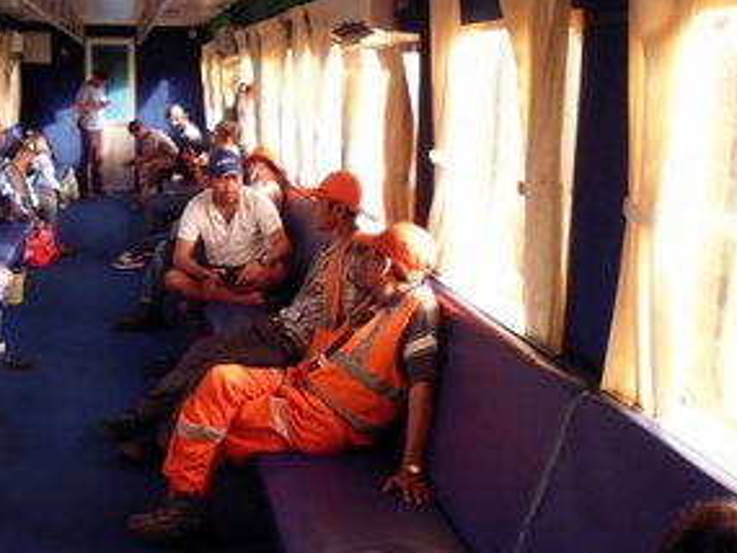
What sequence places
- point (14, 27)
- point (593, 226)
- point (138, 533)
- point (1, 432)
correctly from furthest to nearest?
point (14, 27) > point (1, 432) > point (138, 533) > point (593, 226)

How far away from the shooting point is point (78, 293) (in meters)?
11.3

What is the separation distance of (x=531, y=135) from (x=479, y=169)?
5.52 feet

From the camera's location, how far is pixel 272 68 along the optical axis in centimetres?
1294

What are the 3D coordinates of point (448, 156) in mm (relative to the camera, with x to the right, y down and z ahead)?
(375, -571, 5975)

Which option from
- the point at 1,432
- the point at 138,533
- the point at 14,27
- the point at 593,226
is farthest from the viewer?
the point at 14,27

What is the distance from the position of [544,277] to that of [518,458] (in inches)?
32.8

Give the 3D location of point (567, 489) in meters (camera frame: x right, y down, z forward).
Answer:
(0.58, 0.62, 3.56)

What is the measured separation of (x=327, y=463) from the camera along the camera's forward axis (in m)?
4.85

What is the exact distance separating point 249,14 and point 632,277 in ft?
41.2

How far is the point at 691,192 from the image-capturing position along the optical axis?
3675mm

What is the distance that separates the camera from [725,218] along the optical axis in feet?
12.5

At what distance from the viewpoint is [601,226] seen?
4.27m

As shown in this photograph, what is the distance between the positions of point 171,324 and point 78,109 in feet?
37.0

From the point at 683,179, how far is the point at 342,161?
19.8 ft

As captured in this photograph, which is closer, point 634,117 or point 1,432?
point 634,117

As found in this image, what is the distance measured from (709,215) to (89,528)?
3067 millimetres

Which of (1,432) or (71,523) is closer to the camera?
(71,523)

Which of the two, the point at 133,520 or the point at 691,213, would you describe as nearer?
the point at 691,213

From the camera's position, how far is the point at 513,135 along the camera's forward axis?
605cm

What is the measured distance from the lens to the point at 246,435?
5.07 metres

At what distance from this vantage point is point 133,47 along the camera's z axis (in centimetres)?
2307

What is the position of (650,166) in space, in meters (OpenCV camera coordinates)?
(0.78, -0.30, 3.56)
